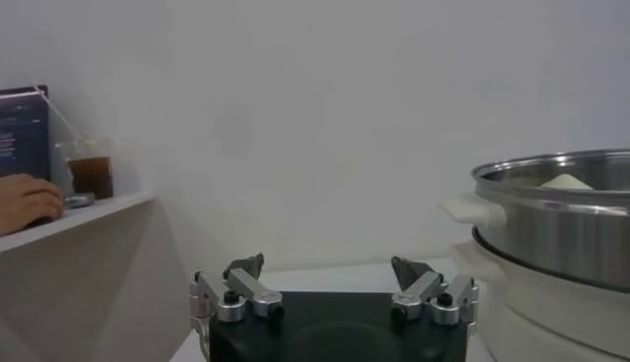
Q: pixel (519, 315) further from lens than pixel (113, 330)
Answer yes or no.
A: No.
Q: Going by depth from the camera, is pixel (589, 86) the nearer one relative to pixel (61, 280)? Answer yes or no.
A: Yes.
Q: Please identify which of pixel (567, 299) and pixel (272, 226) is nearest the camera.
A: In the depth comparison of pixel (567, 299) and pixel (272, 226), the closer one is pixel (567, 299).
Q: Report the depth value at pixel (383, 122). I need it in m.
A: The depth of pixel (383, 122) is 0.664 m.
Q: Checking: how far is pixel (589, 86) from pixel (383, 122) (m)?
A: Between pixel (589, 86) and pixel (383, 122), the distance is 0.395 m.
